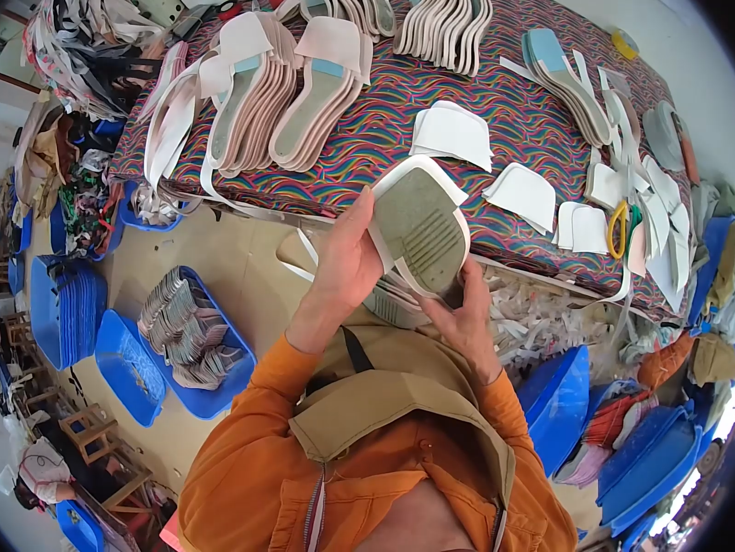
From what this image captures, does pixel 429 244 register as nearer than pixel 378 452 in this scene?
No

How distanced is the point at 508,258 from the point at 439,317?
0.715ft

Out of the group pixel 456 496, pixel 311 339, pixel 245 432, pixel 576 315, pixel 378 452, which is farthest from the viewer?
pixel 576 315

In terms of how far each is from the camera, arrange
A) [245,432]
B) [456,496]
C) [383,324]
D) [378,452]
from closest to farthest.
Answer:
1. [456,496]
2. [378,452]
3. [245,432]
4. [383,324]

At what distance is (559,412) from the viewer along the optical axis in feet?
3.387

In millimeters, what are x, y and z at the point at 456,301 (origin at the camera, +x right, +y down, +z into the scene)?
(115, 32, 352)

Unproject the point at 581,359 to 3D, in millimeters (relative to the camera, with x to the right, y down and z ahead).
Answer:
(926, 359, 912)

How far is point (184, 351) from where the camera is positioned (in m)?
0.933

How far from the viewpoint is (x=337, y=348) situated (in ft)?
1.408

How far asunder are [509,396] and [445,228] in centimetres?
28.2

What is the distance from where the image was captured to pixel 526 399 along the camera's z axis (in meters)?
0.821

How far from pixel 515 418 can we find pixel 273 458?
1.175 ft

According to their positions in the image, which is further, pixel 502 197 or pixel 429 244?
pixel 502 197

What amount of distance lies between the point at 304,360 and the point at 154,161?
0.459m

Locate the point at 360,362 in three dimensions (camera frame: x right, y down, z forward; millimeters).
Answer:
(-9, 123, 390)

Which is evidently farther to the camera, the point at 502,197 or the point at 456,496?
the point at 502,197

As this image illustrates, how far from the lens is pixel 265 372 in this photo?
1.146ft

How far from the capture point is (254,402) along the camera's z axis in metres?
0.299

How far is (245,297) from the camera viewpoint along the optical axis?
115.4 cm

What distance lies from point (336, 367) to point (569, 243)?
419 millimetres

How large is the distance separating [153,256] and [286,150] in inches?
52.11

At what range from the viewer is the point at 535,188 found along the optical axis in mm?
369

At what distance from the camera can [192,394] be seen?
42.83 inches
